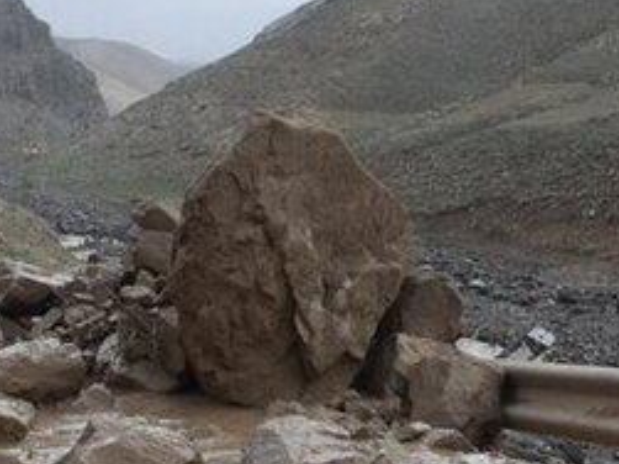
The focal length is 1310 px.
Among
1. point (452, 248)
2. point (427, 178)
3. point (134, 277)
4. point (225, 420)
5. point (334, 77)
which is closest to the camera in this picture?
point (225, 420)

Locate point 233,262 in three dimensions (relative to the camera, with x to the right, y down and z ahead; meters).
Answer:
(-0.52, 0.21, 8.95)

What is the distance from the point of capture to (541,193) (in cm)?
4007

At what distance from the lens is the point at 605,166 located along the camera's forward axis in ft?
130

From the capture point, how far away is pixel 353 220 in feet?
30.7

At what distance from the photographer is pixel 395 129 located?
200 ft

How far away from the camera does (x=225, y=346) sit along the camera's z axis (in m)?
9.12

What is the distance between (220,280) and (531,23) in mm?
71114

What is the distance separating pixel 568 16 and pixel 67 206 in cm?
3603

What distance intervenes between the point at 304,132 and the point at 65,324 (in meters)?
3.00

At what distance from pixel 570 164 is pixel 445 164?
714 cm

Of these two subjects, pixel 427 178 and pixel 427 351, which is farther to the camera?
pixel 427 178

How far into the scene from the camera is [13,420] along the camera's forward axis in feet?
25.5

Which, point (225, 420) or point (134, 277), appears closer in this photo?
point (225, 420)

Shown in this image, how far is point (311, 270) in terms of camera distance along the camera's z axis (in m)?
9.04

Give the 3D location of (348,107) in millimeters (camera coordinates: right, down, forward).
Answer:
(2170, -6900, 73701)

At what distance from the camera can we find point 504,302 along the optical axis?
82.1 ft

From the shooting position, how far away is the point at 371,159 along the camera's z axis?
52.3 m

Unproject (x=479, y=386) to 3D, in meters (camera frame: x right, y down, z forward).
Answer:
(1.17, 1.06, 9.01)

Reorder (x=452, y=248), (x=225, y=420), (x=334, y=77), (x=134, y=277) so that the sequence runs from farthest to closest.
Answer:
(x=334, y=77) > (x=452, y=248) > (x=134, y=277) > (x=225, y=420)

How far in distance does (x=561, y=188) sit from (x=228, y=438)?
32.7 m

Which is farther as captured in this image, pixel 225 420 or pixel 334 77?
pixel 334 77

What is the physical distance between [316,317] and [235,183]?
3.54 ft
